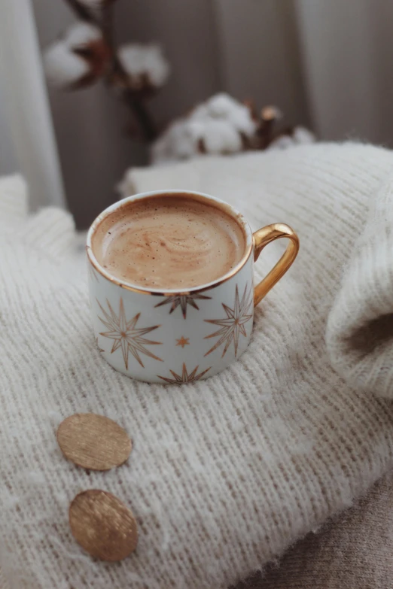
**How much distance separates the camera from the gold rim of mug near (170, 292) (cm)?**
roughly 40.6 cm

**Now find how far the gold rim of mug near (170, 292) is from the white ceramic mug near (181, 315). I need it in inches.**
roughly 0.6 in

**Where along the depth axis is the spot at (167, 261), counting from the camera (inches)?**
roughly 17.2 in

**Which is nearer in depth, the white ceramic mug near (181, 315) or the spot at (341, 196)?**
the white ceramic mug near (181, 315)

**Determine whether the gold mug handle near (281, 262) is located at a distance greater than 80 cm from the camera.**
nope

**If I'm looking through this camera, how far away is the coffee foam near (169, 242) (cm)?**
roughly 44.7 cm

